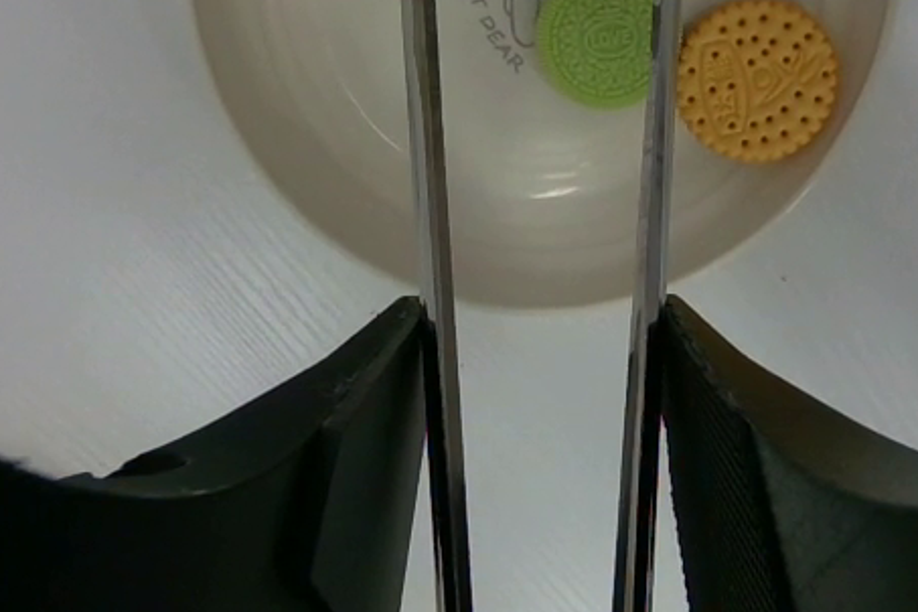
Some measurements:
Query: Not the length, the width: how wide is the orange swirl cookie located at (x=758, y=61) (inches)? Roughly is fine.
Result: 2 inches.
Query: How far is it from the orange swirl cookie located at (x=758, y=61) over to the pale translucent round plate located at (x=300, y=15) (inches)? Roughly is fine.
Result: 5 inches.
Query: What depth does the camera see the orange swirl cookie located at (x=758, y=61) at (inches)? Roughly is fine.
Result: 9 inches.
